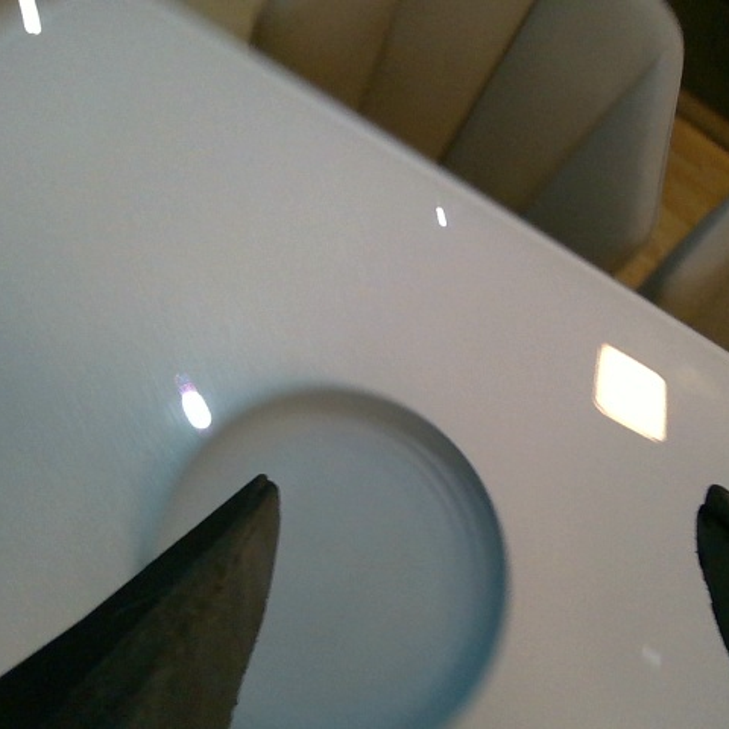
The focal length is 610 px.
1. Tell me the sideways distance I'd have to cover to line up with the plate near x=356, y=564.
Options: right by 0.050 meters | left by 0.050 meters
left by 0.050 meters
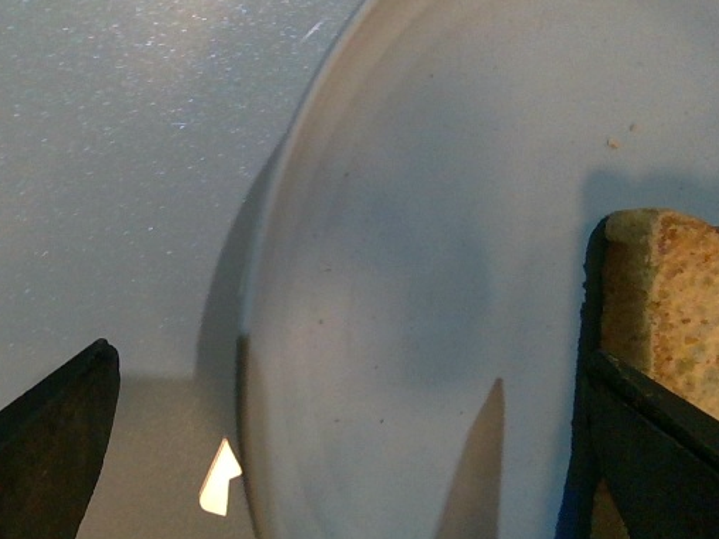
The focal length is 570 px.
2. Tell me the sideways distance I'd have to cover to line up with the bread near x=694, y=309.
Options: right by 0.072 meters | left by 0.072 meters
right by 0.072 meters
